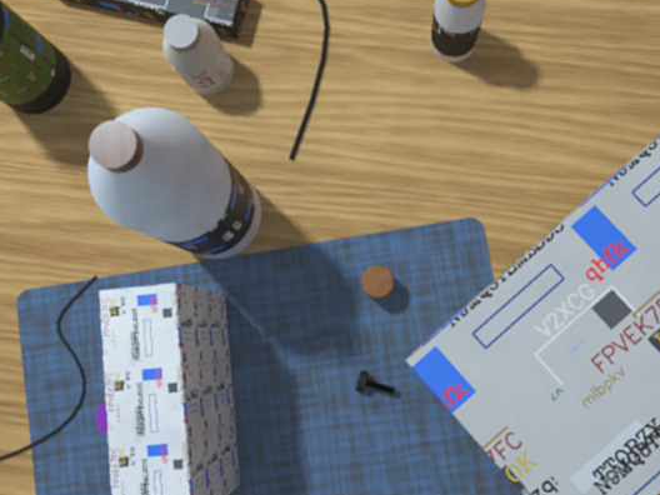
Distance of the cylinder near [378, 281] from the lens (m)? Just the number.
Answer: 0.778
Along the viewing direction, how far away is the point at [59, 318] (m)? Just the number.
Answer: 0.831
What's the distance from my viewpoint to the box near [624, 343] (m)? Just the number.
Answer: 0.739
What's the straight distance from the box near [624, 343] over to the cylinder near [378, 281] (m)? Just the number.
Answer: 0.215
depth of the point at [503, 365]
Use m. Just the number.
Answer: 0.745
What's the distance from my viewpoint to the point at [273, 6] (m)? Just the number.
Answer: 0.851
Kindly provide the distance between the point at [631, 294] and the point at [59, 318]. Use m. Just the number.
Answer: 0.526
